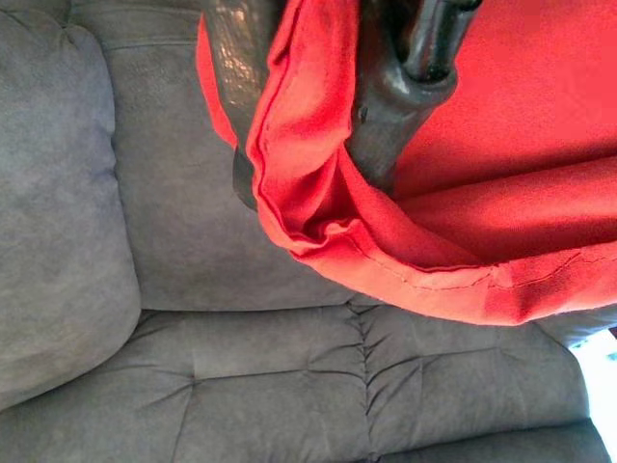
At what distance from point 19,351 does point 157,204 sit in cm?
27.2

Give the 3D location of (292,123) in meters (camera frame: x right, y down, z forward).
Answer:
(-0.003, -0.016, 0.057)

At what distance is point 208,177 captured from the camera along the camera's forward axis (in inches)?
18.67

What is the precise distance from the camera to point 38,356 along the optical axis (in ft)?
1.76

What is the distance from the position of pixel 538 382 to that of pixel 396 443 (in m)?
0.42

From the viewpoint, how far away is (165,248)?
0.56 metres

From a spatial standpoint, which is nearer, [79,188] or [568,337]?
[79,188]

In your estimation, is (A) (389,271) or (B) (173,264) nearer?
(A) (389,271)

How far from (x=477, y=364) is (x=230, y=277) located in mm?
666

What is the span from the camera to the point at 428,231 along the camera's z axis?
0.264ft

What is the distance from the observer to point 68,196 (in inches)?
14.69

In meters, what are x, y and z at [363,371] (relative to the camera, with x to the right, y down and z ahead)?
(0.124, 0.322, 0.871)

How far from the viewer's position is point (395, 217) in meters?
0.07

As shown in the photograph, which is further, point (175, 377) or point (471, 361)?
point (471, 361)

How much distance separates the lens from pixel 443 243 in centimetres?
8.2

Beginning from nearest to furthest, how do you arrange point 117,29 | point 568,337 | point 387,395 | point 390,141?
point 390,141 < point 117,29 < point 387,395 < point 568,337

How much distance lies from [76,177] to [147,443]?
19.98 inches

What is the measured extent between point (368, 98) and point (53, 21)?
1.209ft

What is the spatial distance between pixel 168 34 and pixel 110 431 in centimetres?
62.1

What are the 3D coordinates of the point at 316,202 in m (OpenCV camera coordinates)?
(0.001, -0.005, 0.064)

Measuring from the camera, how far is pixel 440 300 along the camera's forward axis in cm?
8.2

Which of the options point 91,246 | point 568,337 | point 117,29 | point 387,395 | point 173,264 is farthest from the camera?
point 568,337

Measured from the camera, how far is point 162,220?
515 millimetres
